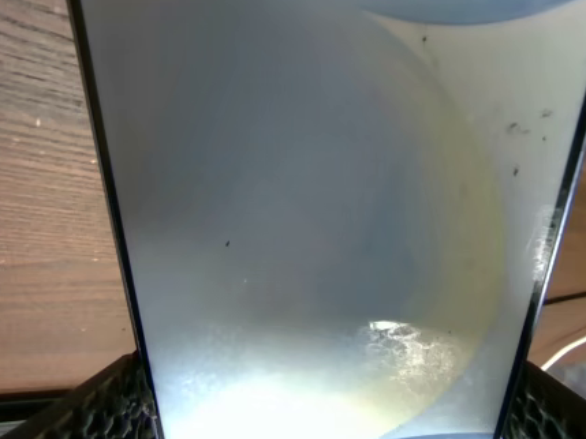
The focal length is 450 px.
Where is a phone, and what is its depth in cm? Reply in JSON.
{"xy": [342, 117], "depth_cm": 6.4}
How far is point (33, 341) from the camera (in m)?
0.25
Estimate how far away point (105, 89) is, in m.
0.07
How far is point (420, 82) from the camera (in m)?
0.06
